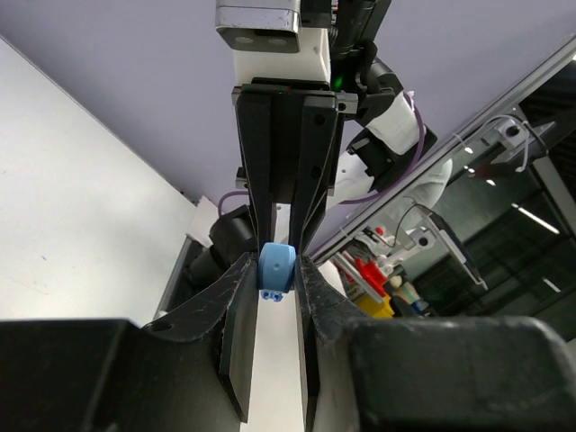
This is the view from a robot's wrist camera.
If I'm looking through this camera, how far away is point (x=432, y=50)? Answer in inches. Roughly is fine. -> Somewhere near 27 inches.
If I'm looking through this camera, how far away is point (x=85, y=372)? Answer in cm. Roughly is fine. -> 3 centimetres from the camera.
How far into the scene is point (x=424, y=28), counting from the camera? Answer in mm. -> 672 millimetres, roughly.
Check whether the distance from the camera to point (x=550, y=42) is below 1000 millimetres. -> yes
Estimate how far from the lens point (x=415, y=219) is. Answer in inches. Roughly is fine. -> It's about 35 inches away.
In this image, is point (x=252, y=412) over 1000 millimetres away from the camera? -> no
